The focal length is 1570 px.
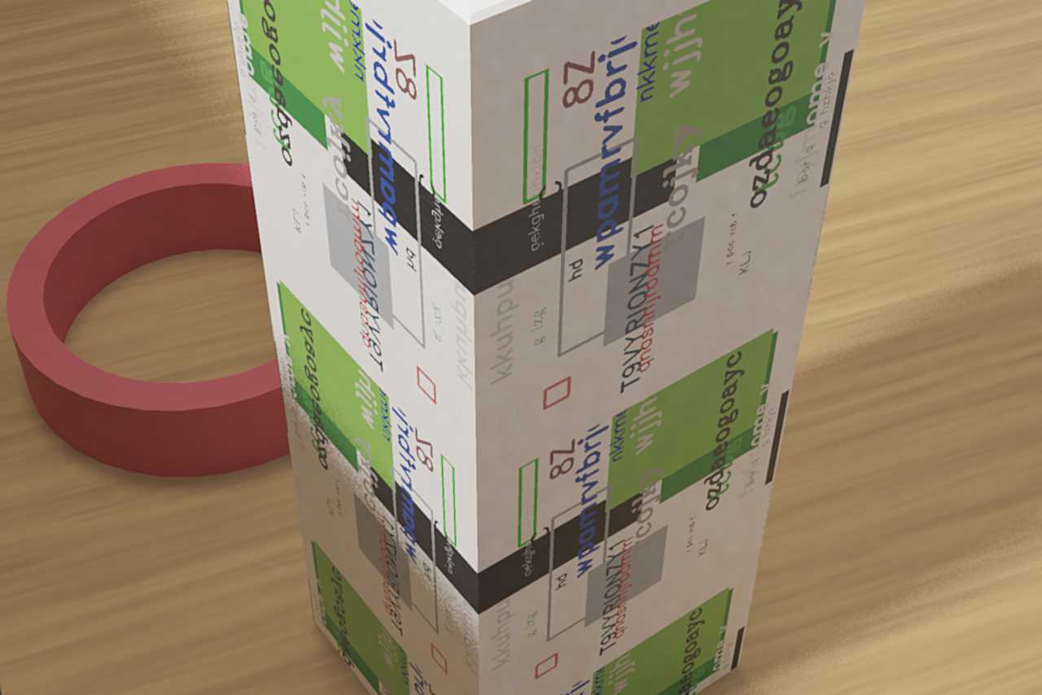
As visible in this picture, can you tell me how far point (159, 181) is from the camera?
16.93 inches

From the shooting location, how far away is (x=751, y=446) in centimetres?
29.0

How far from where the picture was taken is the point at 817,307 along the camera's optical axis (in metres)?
0.432

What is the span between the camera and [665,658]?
0.322m

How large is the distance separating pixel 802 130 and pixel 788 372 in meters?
0.057

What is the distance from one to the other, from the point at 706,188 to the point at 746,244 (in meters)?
0.019

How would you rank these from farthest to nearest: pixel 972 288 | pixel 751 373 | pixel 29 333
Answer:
1. pixel 972 288
2. pixel 29 333
3. pixel 751 373

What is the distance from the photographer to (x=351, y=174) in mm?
230

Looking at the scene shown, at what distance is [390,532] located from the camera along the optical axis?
285mm

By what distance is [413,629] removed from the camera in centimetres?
29.8

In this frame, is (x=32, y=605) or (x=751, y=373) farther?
(x=32, y=605)

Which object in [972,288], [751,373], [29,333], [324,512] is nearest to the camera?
[751,373]

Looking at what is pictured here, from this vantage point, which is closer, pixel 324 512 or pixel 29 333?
pixel 324 512

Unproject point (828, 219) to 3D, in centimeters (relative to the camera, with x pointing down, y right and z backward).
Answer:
(-3.7, 9.0, -45.9)

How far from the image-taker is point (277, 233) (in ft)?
0.877

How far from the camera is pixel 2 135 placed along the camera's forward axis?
0.483 m

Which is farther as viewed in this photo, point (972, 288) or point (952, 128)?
point (952, 128)

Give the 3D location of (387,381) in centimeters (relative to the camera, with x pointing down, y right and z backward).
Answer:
(0.5, -2.2, -25.4)

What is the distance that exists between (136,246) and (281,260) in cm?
17.8

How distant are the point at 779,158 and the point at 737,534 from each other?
3.75 inches

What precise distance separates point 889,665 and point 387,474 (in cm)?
13.9

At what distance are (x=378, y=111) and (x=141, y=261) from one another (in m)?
0.243

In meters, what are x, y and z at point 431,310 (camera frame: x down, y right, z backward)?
(-0.005, -0.013, -0.227)
